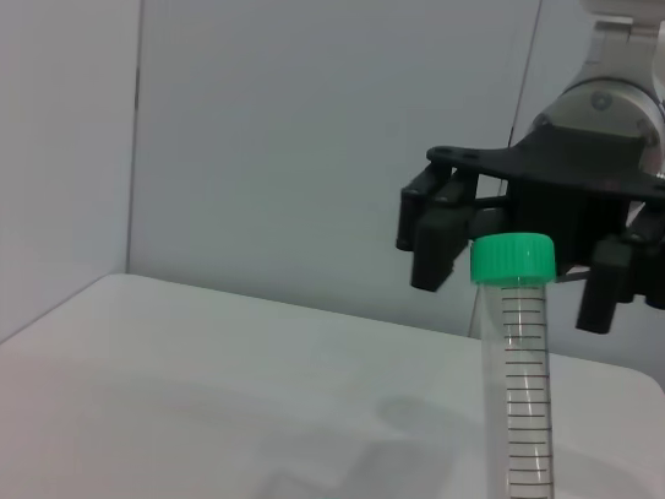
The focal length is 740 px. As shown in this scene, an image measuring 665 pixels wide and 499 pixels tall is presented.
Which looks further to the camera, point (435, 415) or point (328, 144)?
point (328, 144)

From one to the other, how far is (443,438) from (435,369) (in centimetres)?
12.5

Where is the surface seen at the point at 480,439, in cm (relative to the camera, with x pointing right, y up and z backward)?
(11.7, -15.1, -58.9)

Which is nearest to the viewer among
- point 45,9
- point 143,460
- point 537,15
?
point 143,460

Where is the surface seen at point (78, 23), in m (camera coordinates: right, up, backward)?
(-0.209, 0.186, -0.626)

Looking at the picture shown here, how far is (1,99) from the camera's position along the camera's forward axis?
1.782 feet

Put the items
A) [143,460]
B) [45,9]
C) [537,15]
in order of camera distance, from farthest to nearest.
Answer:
[537,15] → [45,9] → [143,460]

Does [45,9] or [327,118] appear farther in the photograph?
[327,118]

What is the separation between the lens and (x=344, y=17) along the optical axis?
715 mm

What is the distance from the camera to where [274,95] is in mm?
746

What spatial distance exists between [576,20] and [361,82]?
0.666 ft

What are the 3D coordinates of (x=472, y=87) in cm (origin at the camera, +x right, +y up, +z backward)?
(13.3, 15.4, -71.7)

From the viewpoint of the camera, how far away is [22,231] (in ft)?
2.00

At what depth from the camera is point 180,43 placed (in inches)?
29.35

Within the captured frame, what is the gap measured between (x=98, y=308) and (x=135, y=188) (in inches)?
5.69

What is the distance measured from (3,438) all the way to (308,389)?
235mm

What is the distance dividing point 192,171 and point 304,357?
238 millimetres

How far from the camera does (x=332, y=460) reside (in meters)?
0.53

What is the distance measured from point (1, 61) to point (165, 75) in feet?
0.77

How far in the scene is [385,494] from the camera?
498 millimetres

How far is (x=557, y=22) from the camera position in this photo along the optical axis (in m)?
0.69

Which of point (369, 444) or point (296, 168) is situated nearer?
point (369, 444)

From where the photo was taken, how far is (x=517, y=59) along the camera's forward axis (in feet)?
2.31
